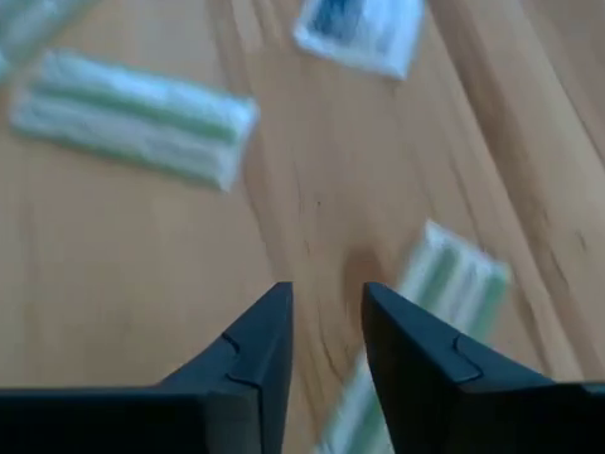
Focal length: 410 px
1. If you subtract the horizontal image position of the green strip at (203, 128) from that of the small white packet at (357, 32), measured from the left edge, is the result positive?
yes
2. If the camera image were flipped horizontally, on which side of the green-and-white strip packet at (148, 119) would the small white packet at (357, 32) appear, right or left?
left
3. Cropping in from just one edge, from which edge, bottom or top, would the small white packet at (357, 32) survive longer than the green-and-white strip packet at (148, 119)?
bottom
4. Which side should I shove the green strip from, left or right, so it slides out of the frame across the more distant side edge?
left
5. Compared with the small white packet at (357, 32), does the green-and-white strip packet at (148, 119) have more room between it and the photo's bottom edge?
no
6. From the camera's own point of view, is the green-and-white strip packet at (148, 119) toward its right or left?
left
